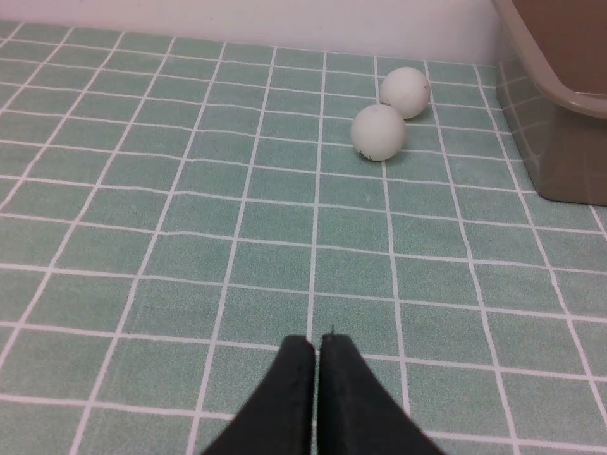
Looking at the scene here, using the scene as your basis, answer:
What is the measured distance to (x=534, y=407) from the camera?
281 mm

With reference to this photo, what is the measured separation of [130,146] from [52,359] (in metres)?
0.184

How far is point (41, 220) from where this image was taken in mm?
348

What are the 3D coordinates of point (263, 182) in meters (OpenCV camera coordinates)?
(-0.028, -0.031, 0.397)

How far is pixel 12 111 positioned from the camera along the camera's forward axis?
43.4 cm

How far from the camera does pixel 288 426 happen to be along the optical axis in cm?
8.0

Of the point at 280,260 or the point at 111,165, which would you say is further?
the point at 111,165

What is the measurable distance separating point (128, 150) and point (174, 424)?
0.725 feet

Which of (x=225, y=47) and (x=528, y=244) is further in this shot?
(x=225, y=47)

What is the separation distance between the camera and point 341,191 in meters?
0.398

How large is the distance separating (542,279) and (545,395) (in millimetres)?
85

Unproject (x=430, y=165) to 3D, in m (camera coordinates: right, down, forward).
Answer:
(0.096, -0.047, 0.430)

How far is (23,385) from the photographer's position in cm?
26.5

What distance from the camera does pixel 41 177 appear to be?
378 millimetres

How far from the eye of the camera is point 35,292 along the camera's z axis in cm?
30.6

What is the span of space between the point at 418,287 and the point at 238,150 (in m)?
0.172

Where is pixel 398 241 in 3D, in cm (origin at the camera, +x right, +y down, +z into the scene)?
(6.0, 0.9, 36.3)

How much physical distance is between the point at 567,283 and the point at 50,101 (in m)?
0.395

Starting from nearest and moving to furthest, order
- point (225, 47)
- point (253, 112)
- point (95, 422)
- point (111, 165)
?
point (95, 422) → point (111, 165) → point (253, 112) → point (225, 47)

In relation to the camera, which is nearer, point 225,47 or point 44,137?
point 44,137

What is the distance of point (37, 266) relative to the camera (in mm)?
320

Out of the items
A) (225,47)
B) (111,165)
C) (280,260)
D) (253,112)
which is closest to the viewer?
(280,260)

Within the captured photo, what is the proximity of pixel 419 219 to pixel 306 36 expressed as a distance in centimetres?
26.3
